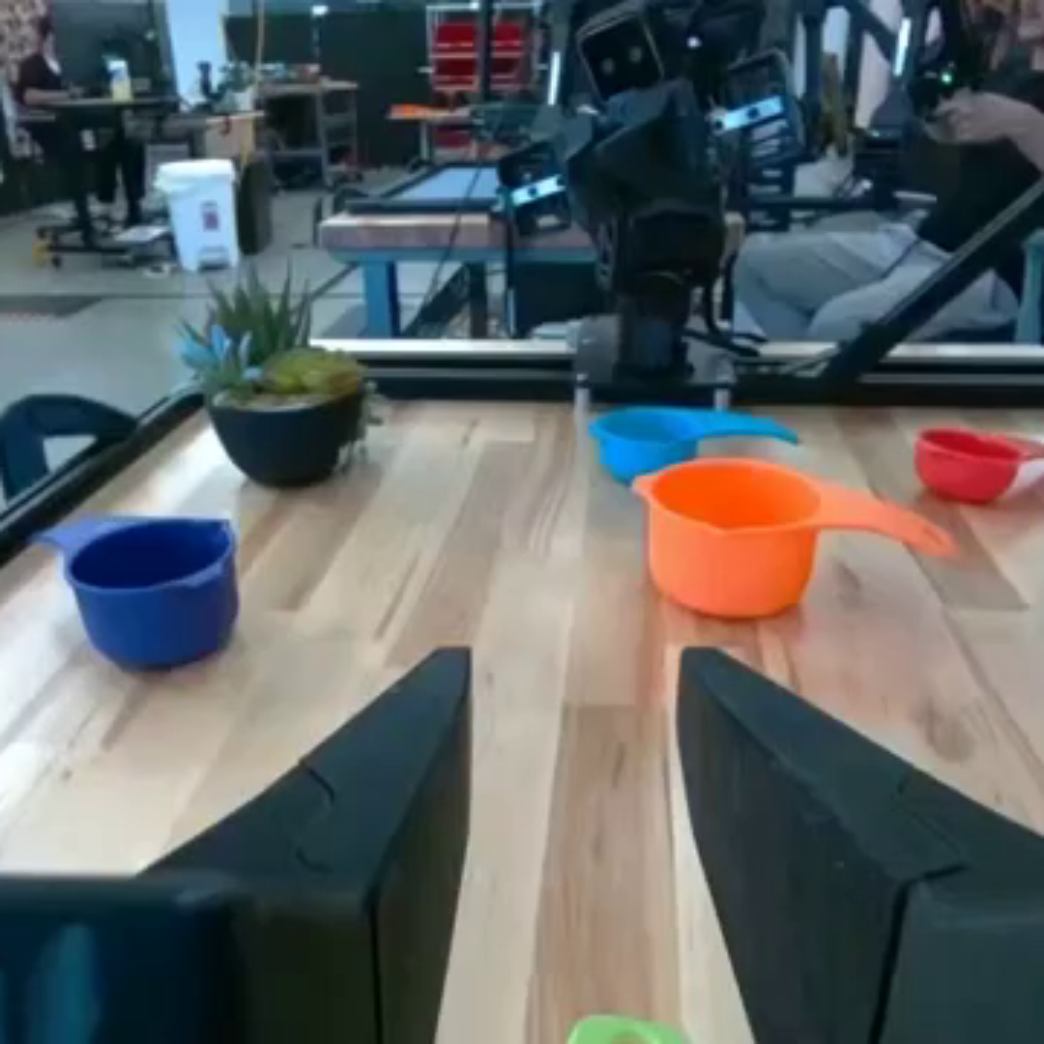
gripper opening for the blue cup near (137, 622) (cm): 6.9
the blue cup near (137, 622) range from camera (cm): 41.0
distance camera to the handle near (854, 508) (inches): 17.1
